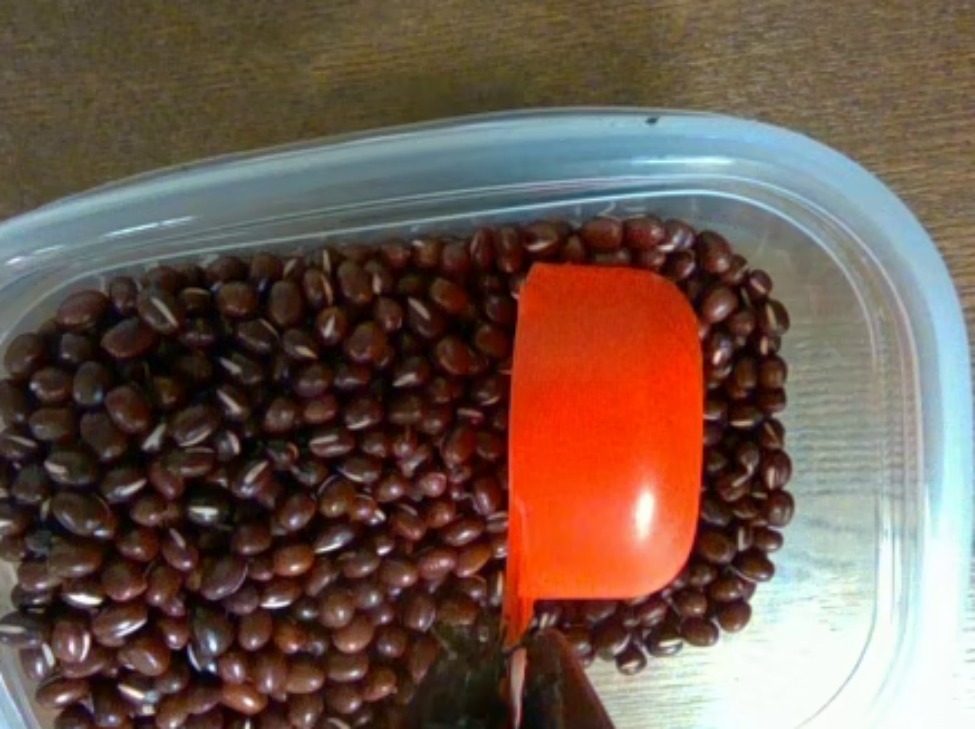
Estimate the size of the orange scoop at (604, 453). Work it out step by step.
True size: about 5.4 cm
Opposite edges: (601, 596), (610, 268)
Apparent size = sqrt((610 - 601)^2 + (596 - 268)^2) = 328 px
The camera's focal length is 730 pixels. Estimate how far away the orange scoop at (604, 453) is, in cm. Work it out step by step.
Distance from the camera = focal length * true size / apparent size = 730 * 5.4 / 328 = 12.0 cm
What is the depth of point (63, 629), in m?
0.115
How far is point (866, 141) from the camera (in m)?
0.163
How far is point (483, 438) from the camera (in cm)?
12.6
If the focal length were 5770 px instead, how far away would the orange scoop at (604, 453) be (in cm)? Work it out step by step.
Distance from the camera = focal length * true size / apparent size = 5770 * 5.4 / 328 = 95.0 cm
